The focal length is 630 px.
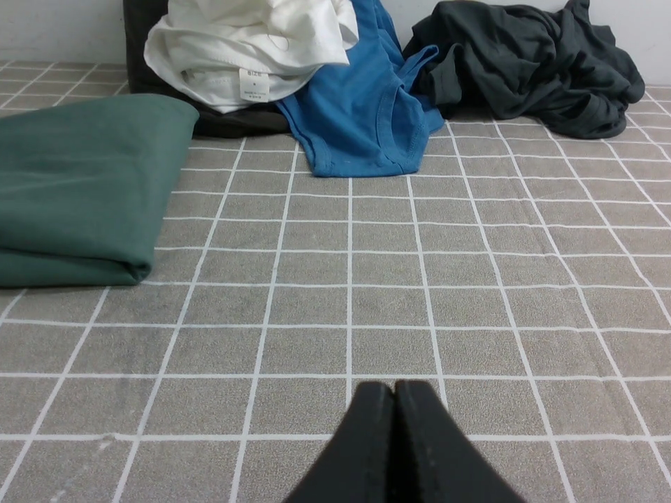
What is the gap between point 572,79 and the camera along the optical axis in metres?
0.583

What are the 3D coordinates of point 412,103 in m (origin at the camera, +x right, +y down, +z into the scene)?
(0.064, -0.124, 0.528)

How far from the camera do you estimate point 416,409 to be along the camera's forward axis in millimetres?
100

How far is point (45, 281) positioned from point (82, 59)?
454 mm

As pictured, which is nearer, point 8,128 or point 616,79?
point 8,128

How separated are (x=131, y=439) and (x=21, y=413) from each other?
0.181 ft

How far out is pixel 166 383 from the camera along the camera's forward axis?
1.012ft

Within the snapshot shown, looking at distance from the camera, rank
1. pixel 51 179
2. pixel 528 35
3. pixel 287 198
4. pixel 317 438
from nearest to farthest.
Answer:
pixel 317 438 < pixel 51 179 < pixel 287 198 < pixel 528 35

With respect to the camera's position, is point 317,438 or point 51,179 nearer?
point 317,438

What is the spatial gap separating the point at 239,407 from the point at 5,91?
1.689 ft

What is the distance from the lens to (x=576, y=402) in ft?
0.982

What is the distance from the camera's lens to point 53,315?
1.156 feet

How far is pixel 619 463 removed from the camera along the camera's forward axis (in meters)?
0.270

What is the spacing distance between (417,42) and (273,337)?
0.384 meters

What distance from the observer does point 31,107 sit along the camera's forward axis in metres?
0.619

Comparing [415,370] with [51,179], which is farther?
[51,179]

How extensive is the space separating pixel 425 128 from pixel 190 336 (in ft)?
0.943

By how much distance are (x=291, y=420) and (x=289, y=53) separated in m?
0.354

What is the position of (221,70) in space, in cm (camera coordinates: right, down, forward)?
(-9.6, -15.3, 54.6)

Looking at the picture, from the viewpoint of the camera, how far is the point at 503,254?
407 mm

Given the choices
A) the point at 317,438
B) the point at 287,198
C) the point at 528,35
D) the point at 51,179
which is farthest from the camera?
the point at 528,35

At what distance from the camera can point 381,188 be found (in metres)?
0.481

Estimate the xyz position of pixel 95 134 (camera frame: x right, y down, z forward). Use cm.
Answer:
(-16.7, -8.1, 45.7)
